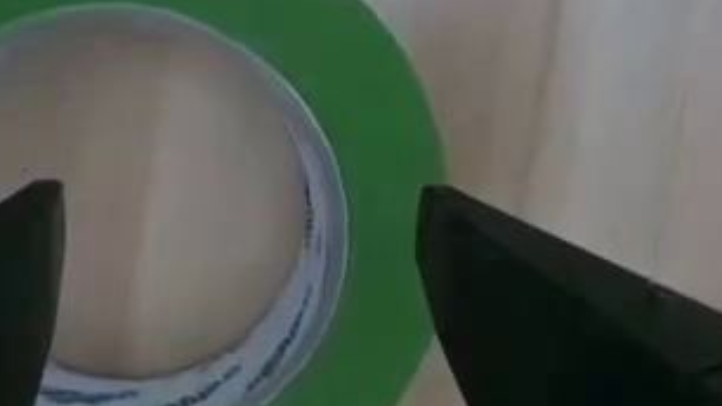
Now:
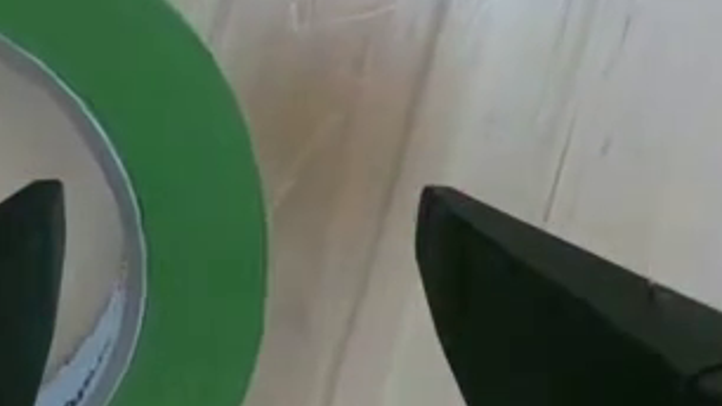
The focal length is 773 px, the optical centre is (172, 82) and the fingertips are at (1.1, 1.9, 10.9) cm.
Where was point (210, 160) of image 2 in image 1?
[393, 114]
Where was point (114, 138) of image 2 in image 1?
[309, 101]
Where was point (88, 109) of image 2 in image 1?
[285, 79]
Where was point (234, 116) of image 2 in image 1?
[409, 73]
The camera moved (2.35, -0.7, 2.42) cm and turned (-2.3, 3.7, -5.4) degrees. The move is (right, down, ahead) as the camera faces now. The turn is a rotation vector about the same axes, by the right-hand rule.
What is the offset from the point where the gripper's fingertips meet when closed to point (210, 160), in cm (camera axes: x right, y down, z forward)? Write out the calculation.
Match in image 1: (393, 114)
Lens distortion: small
Without the rotation = (393, 114) rotated by (2.3, -3.7, 5.4) degrees = (337, 101)
Shift in x = 337 - 210 = 127 px
Pixels from centre = 337 - 172 = 165 px
Depth = (focal length * move right - pixels from centre * move ahead) / shift = (773 * 2.35 - 165 * 2.42) / 127 = (1816.55 - 399.3) / 127 = 1417.25 / 127 = 11.2 cm
Right of the camera = (x - centre x) * depth / focal length = (210 - 172) * 11.2 / 773 = 0.6 cm
Down from the camera = (y - centre y) * depth / focal length = (160 - 82) * 11.2 / 773 = 1.1 cm
Offset = (right, down, depth) - fingertips = (0.6, 1.1, 11.2) - (1.1, 1.9, 10.9) = (-0.5, -0.8, 0.3) cm
Between the fingers? maybe
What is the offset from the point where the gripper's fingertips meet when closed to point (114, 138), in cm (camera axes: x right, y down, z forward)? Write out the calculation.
Match in image 1: (309, 101)
Lens distortion: small
Without the rotation = (309, 101) rotated by (2.3, -3.7, 5.4) degrees = (257, 80)
Shift in x = 257 - 114 = 143 px
Pixels from centre = 257 - 172 = 85 px
Depth = (focal length * move right - pixels from centre * move ahead) / shift = (773 * 2.35 - 85 * 2.42) / 143 = (1816.55 - 205.7) / 143 = 1610.85 / 143 = 11.3 cm
Right of the camera = (x - centre x) * depth / focal length = (114 - 172) * 11.3 / 773 = -0.8 cm
Down from the camera = (y - centre y) * depth / focal length = (138 - 82) * 11.3 / 773 = 0.8 cm
Offset = (right, down, depth) - fingertips = (-0.8, 0.8, 11.3) - (1.1, 1.9, 10.9) = (-1.9, -1.1, 0.4) cm
Between the fingers? maybe
